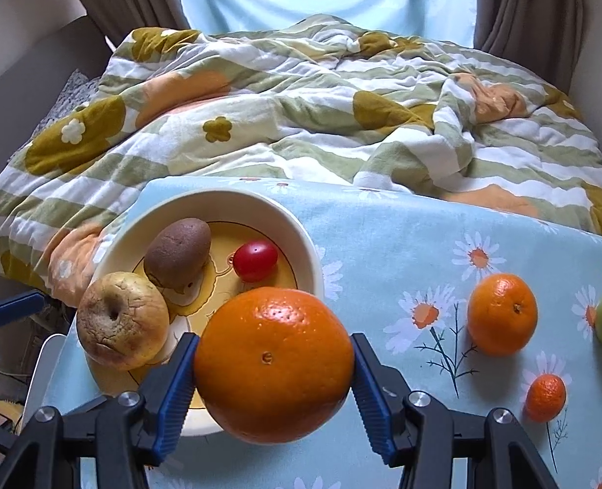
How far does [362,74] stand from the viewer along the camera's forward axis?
757mm

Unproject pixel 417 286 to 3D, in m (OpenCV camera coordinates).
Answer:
(0.092, 0.032, 0.224)

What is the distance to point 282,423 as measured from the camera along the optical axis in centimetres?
8.0

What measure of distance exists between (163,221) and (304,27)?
1.02m

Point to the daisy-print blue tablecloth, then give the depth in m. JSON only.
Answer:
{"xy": [418, 243], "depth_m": 0.243}

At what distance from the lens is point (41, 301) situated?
156mm

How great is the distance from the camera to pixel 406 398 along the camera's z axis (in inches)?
2.87

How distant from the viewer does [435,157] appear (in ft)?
1.48

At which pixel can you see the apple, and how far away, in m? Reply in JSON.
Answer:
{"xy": [122, 319], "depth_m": 0.168}

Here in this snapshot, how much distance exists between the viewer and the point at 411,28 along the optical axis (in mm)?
1020

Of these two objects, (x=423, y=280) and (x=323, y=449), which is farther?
(x=423, y=280)

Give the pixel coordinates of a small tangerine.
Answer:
(544, 398)

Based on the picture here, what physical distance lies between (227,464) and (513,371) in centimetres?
22.5

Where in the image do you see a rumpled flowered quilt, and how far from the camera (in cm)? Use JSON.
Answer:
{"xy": [320, 116], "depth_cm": 60.4}

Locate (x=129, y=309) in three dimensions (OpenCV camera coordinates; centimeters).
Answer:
(-11.2, 4.2, 17.2)

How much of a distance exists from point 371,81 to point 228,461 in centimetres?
85.3

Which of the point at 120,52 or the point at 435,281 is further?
the point at 120,52

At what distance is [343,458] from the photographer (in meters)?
0.16

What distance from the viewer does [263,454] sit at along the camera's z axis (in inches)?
6.67

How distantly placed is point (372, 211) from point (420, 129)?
320 mm
